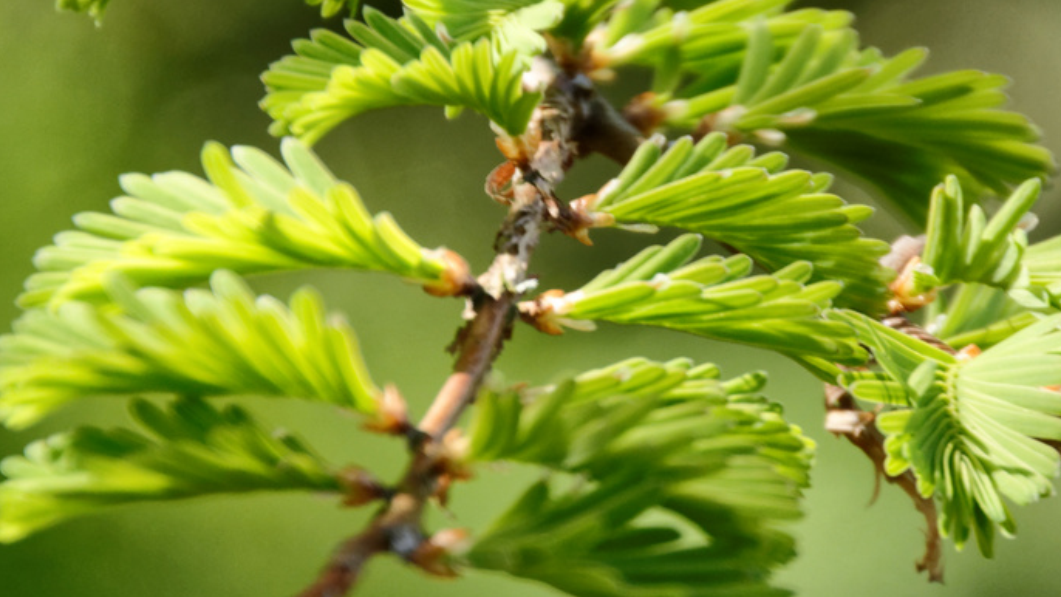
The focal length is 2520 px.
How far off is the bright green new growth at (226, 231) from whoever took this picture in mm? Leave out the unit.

144

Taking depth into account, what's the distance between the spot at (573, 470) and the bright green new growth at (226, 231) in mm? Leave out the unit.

24

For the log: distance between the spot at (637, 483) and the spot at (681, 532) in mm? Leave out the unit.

4

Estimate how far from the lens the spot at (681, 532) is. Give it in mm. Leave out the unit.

142

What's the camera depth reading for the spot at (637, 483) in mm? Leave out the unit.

141

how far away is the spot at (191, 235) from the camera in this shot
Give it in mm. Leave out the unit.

146

